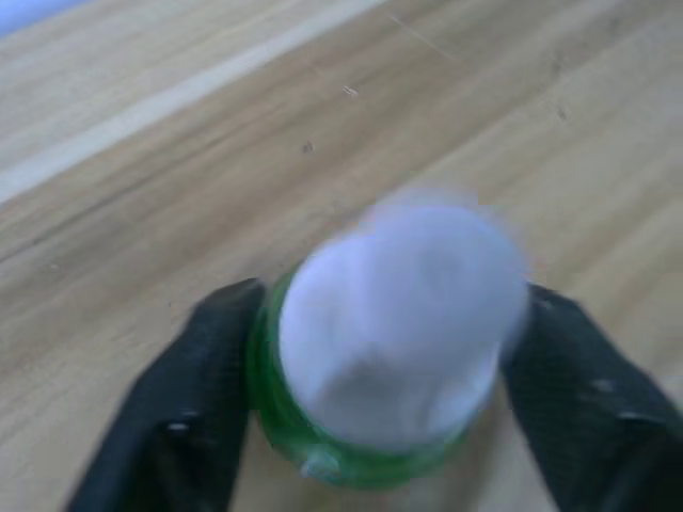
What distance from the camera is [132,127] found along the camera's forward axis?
13.4 centimetres

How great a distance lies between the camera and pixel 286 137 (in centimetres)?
13.4

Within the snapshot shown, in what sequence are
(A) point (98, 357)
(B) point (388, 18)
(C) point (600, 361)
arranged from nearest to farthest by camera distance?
(C) point (600, 361) < (A) point (98, 357) < (B) point (388, 18)

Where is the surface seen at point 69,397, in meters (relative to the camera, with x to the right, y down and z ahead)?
(-0.064, 0.033, 0.099)

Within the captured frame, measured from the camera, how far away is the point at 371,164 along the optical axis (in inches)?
5.14

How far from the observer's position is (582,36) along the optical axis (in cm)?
15.6

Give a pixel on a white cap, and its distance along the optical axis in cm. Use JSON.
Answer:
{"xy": [397, 308], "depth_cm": 7.0}

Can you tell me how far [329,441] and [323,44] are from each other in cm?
13.5

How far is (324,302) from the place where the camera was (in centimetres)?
7.5

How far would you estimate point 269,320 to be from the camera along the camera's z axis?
0.244 feet

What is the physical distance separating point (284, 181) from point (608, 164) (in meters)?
0.102

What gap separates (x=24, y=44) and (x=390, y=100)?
0.427 ft

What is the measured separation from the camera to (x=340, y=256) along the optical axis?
7.5cm

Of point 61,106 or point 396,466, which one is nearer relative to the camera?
point 396,466

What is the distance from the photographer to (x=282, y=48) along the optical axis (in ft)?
0.491

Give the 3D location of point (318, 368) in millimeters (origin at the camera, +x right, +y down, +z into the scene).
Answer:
(-4, 20, 74)

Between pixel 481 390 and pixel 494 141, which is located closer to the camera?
pixel 481 390
